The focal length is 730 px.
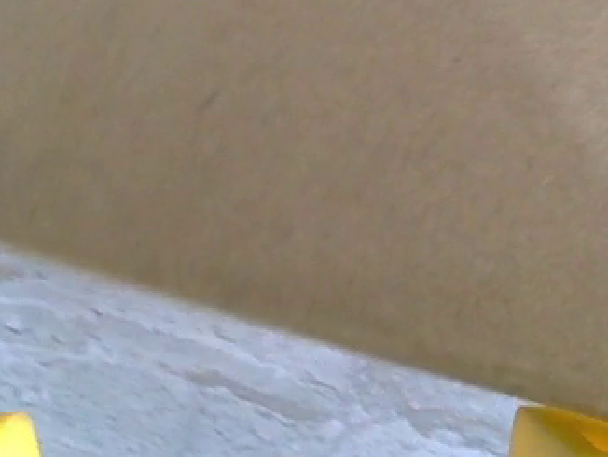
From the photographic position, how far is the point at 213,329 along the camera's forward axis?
0.733ft

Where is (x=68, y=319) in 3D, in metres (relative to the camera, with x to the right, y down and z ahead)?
(-0.069, 0.026, 0.212)

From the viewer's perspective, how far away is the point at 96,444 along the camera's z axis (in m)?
0.215

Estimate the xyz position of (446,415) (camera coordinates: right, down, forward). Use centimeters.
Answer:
(4.6, 6.0, 24.5)

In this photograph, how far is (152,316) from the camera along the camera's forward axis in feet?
0.717

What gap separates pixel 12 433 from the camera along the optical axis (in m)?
0.085

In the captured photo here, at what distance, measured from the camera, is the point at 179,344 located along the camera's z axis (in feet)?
0.725

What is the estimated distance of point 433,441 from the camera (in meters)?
0.244

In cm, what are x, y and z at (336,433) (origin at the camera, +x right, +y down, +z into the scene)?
(1.0, 6.4, 23.5)

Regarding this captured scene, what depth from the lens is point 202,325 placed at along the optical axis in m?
0.223

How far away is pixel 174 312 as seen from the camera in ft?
0.722

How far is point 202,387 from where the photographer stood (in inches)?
8.78
